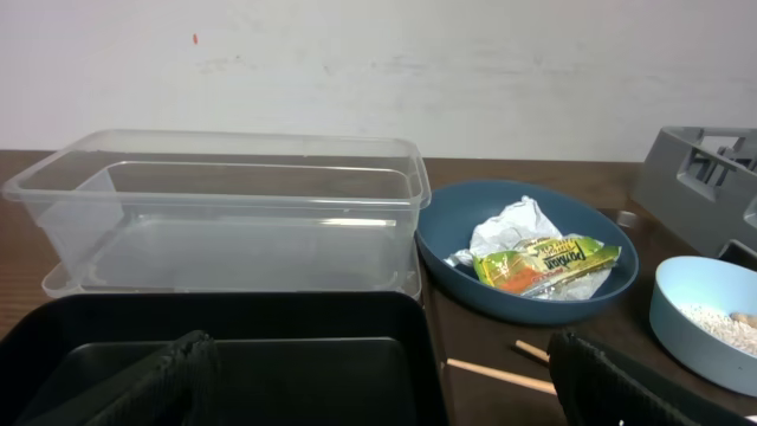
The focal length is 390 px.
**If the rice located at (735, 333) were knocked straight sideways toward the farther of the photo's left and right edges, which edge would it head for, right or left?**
left

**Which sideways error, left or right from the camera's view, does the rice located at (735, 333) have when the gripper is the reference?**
right

